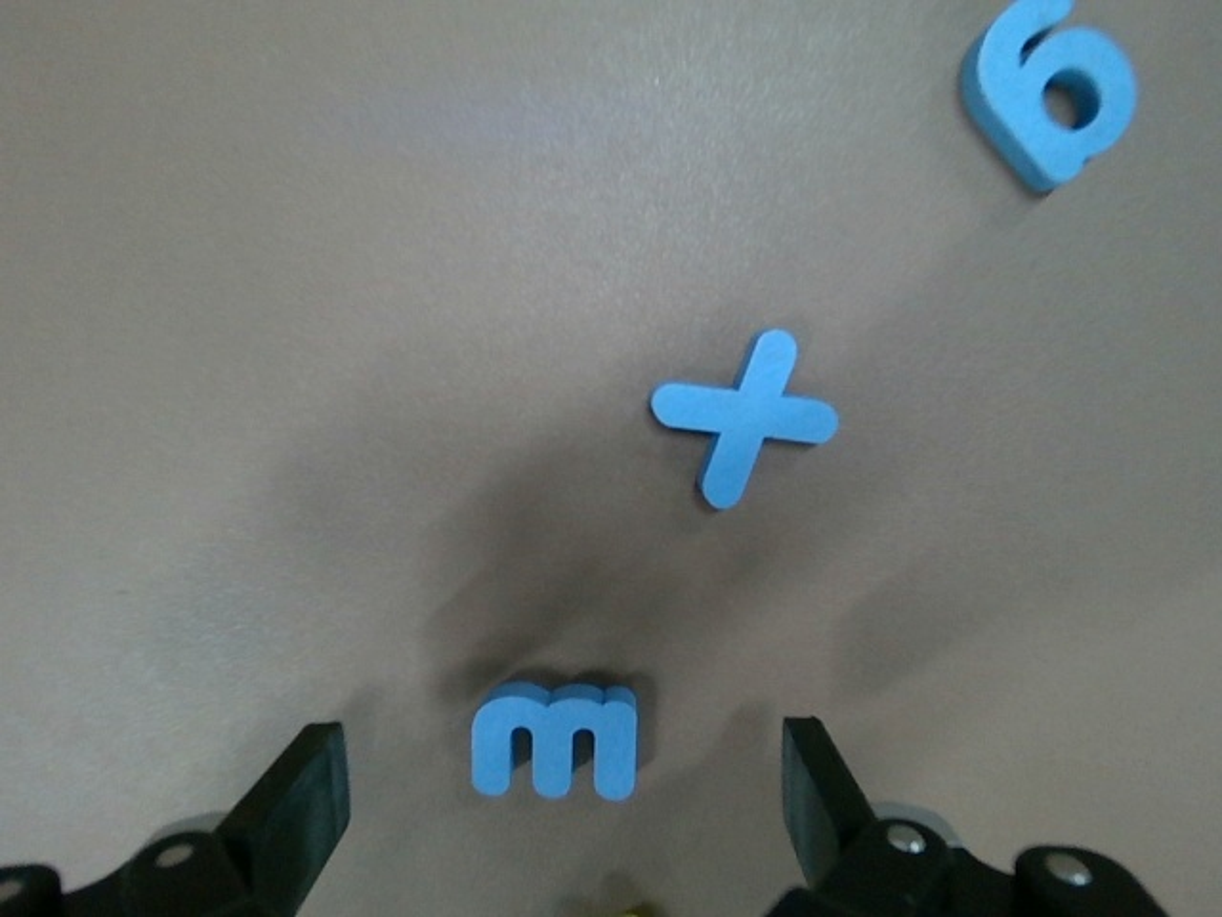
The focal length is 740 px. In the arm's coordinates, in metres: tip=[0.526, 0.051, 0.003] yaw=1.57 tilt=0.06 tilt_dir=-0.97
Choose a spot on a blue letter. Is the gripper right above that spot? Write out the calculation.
Blue letter: pixel (558, 715)
Spot straight below the gripper: (566, 730)
Offset right in the picture ≈ -0.002 m
Offset up in the picture ≈ 0.004 m
Picture right, in the arm's axes = (cos(yaw), sin(yaw)) = (cos(1.57), sin(1.57)) = (0.001, 1.000)
Picture up, in the arm's axes = (-sin(yaw), cos(yaw)) = (-1.000, 0.001)
Move = offset right · picture right + offset up · picture up = -0.002 · (0.001, 1.000) + 0.004 · (-1.000, 0.001) = (-0.004, -0.002) m
Target = tip + move = (0.526, 0.051) + (-0.004, -0.002) = (0.522, 0.049) m
Distance to move = √((-0.004)² + (-0.002)²) = 0.004 m
Lined up (within 0.02 m)? 0.004 < 0.02, so yes
